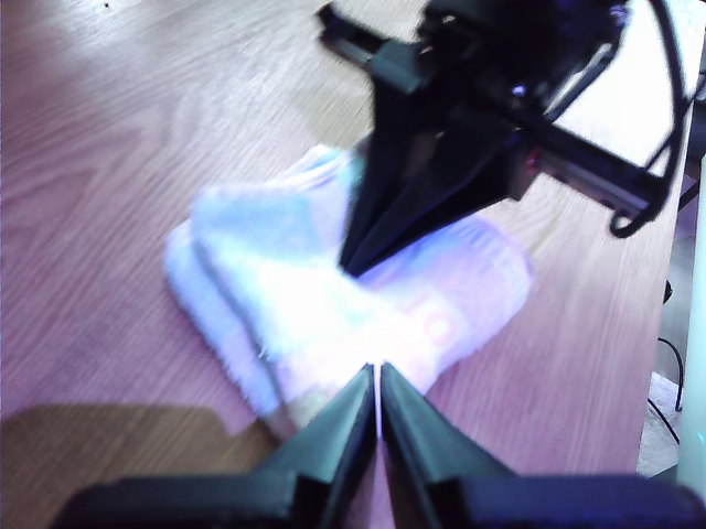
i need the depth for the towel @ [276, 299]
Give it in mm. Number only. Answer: 195
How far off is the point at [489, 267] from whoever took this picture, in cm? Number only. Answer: 21.0
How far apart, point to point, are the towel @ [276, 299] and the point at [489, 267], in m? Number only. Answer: 0.089
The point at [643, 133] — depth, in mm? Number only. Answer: 355
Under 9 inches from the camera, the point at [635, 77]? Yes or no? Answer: No.
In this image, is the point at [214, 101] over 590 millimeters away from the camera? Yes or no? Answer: No.
